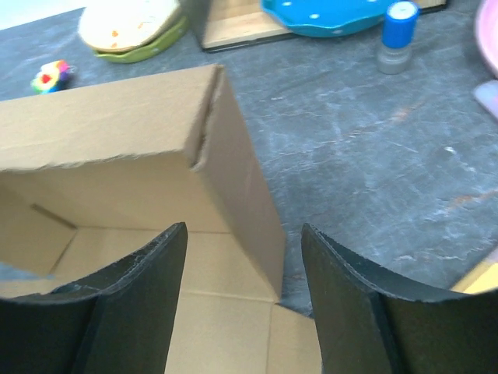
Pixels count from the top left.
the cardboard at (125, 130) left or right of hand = left
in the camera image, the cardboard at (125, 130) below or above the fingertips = above
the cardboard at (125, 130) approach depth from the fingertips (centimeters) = 3
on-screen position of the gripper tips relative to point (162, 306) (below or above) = above
